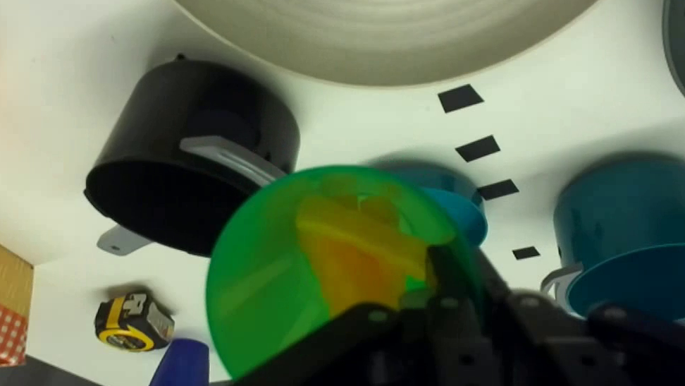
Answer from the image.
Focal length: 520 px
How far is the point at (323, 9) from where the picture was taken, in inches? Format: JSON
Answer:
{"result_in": 11.2}
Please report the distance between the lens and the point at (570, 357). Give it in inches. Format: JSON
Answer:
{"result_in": 3.8}
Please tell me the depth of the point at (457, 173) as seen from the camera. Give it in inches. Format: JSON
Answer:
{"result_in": 15.5}
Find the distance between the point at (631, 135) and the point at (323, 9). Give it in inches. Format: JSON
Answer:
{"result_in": 8.9}
